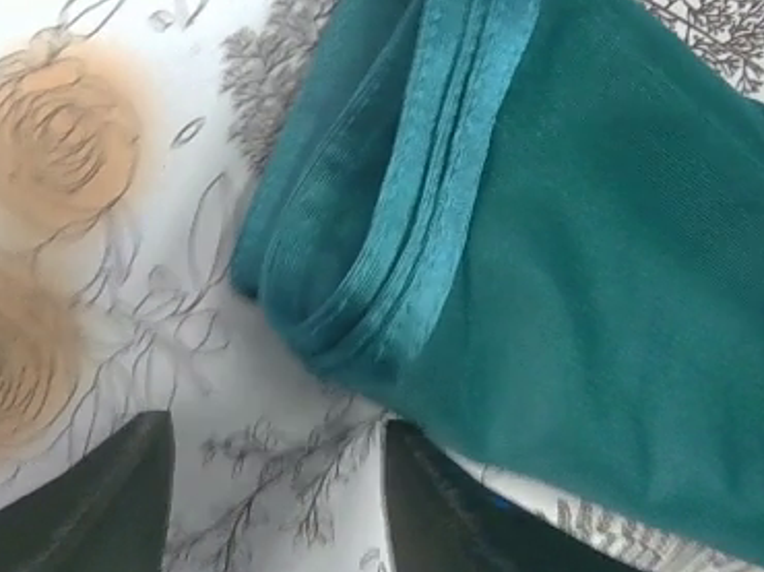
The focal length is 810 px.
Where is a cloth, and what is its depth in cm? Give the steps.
Pixel: (589, 263)
Endpoints: (538, 475), (749, 99)
Size in the image = √((749 - 538)² + (475 - 99)²) = 431 px
Physical size ≈ 7.9 cm
Distance = focal length · physical size / size in the image = 810 · 7.9 / 431 = 14.8 cm
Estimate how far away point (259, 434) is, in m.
0.159
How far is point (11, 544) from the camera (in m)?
0.086
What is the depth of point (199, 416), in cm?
15.5
